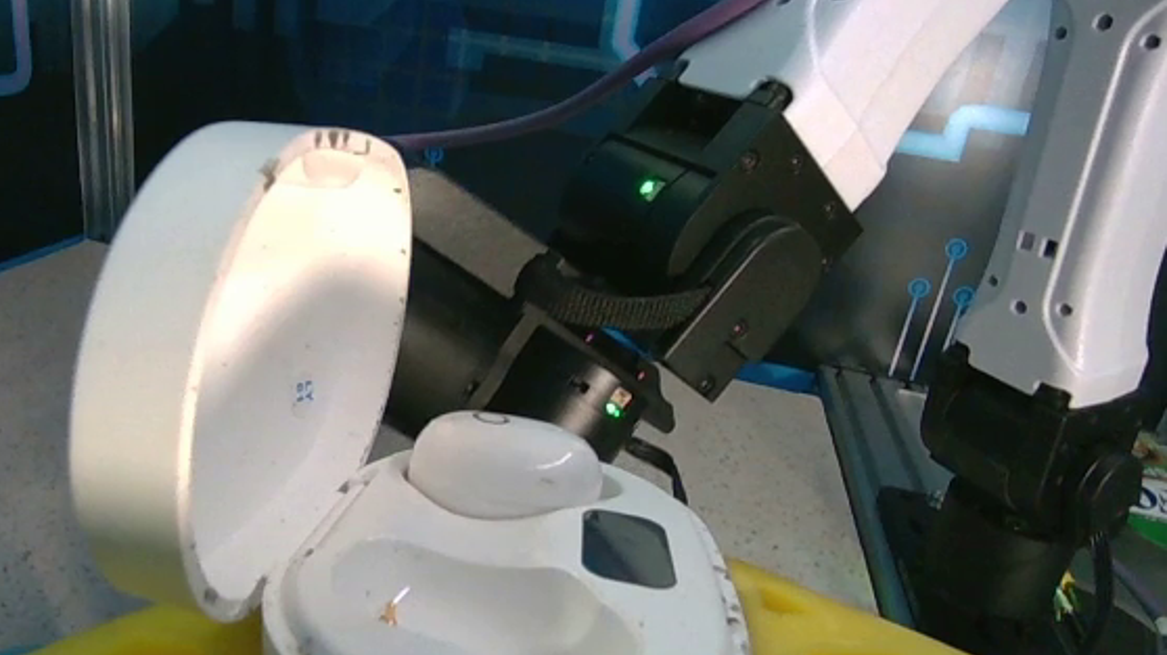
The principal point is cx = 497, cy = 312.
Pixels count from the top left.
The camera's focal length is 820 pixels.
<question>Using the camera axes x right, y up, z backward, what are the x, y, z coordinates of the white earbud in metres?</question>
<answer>(0.000, -0.014, -0.076)</answer>
